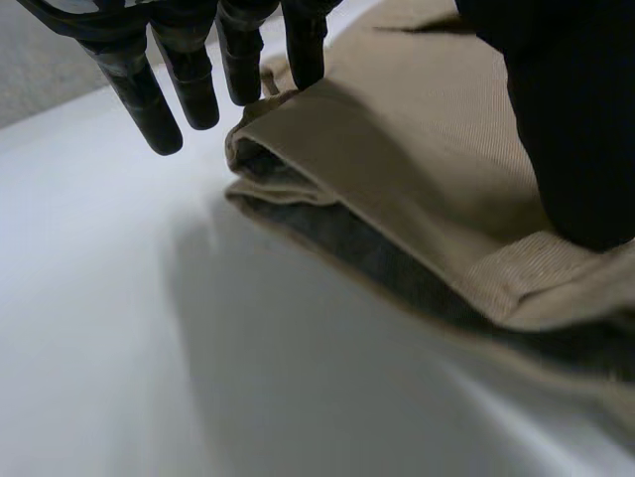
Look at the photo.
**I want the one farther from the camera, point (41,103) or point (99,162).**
point (41,103)

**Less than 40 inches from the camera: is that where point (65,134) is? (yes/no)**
yes

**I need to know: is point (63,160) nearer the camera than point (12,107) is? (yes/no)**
yes

